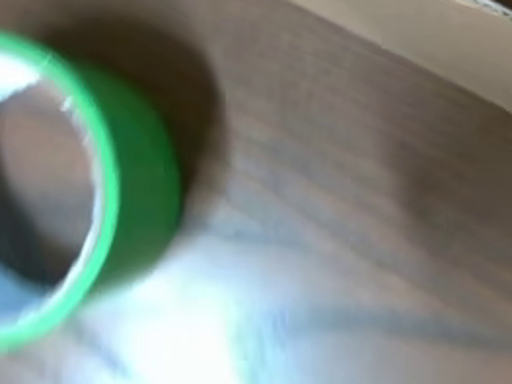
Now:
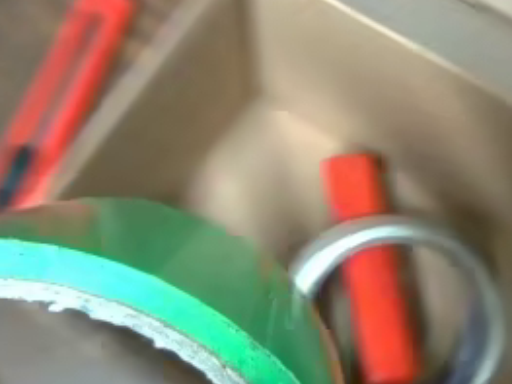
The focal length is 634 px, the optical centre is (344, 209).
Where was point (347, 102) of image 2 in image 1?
out of view
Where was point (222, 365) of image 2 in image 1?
moved
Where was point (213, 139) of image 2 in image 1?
out of view
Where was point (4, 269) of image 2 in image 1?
moved
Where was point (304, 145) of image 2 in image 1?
out of view
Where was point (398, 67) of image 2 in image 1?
out of view
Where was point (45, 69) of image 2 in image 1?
out of view
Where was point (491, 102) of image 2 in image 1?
out of view
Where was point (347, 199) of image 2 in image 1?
out of view
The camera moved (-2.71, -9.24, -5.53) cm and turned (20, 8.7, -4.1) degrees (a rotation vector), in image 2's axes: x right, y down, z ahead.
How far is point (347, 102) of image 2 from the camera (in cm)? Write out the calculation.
In image 1: out of view, so can't triangulate
Estimated depth ~ 28.1 cm
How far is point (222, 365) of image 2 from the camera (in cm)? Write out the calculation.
In image 1: it moved, so can't triangulate
Estimated depth ~ 7.0 cm
